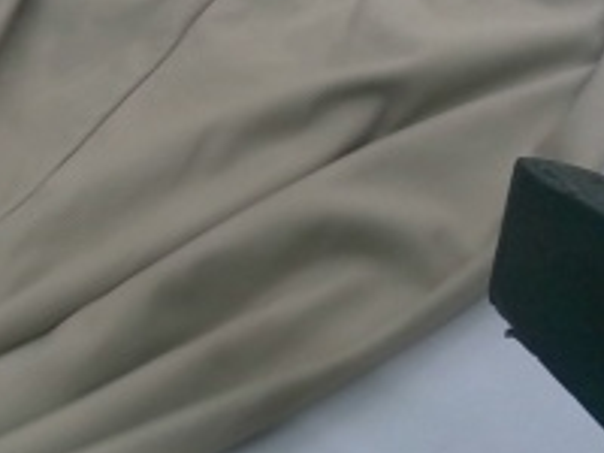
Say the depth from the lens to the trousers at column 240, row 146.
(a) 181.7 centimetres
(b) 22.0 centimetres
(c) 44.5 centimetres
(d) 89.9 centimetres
b
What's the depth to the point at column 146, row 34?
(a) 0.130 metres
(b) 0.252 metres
b
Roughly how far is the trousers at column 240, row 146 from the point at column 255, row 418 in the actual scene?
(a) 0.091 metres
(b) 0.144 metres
a
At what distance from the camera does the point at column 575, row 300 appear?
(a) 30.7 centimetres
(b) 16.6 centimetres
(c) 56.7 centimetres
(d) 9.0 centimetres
d
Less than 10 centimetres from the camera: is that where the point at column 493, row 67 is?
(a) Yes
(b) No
b
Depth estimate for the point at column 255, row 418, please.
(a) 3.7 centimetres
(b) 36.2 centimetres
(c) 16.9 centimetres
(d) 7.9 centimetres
c
